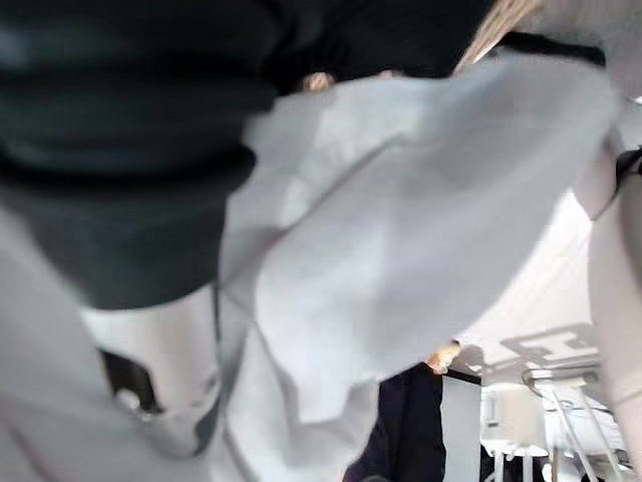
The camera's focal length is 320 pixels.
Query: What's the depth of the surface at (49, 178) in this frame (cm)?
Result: 6.9 centimeters
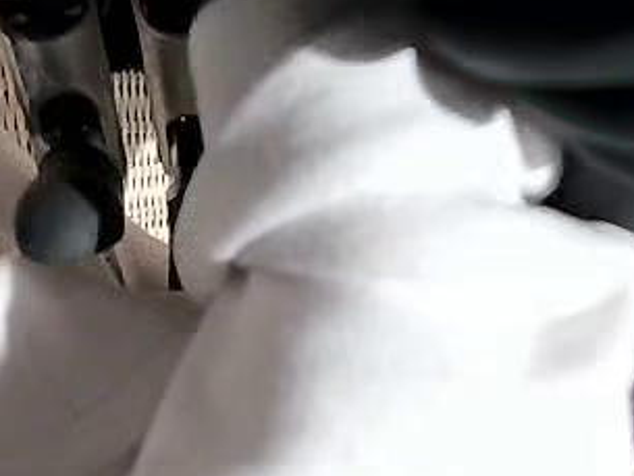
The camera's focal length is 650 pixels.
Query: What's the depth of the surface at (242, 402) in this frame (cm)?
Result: 6.7 centimeters
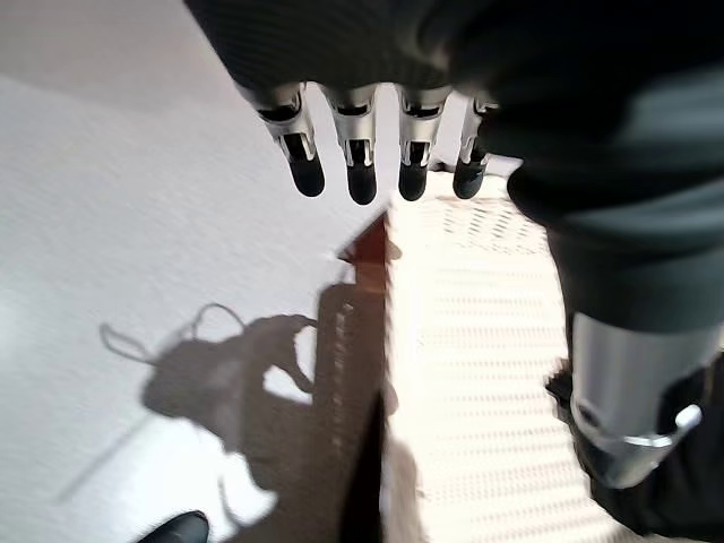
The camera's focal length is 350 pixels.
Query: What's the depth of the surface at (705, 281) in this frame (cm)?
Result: 6.4 centimeters
